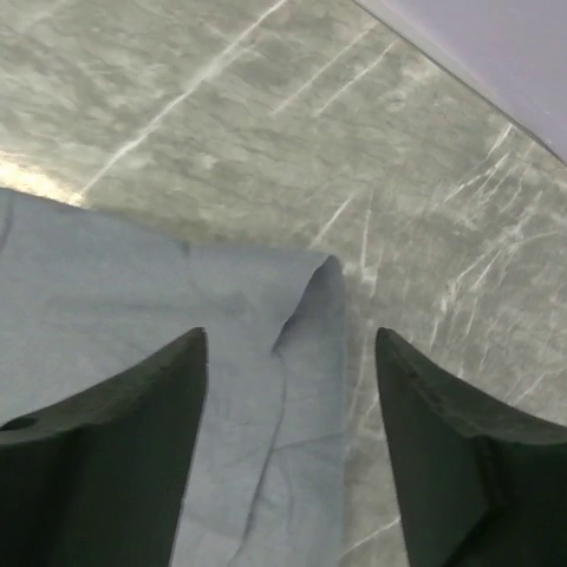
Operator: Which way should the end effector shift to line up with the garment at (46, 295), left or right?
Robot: left
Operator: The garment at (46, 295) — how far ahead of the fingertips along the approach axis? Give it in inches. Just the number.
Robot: 2.8
